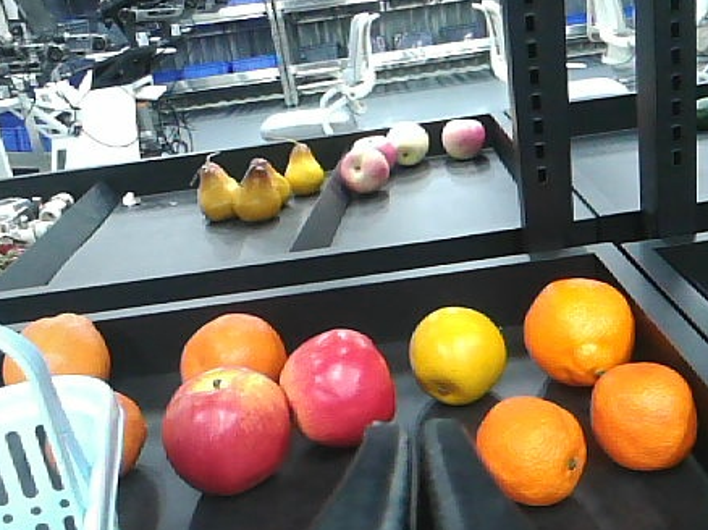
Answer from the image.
[request] Depth to the lemon-yellow fruit @ 459,353, please. Report lengths in cm.
[reply] Approx. 63.6 centimeters
[request] Find the distance between the spot at pixel 345,487 and the camera. Report lengths in cm.
[reply] Approx. 9.4 centimeters
[request] From where the camera sits, does the spot at pixel 165,344 lie nearer than the spot at pixel 623,425? Return a boolean.
[reply] False
[request] What's the camera's distance to the spot at pixel 653,307 in cm?
[reply] Approx. 62.8 centimeters
[request] How far from the camera would you say the spot at pixel 209,385 is in cm?
[reply] Approx. 60.1 centimeters
[request] At what distance from the camera does the spot at pixel 455,351 appear in cm?
[reply] Approx. 63.7 centimeters
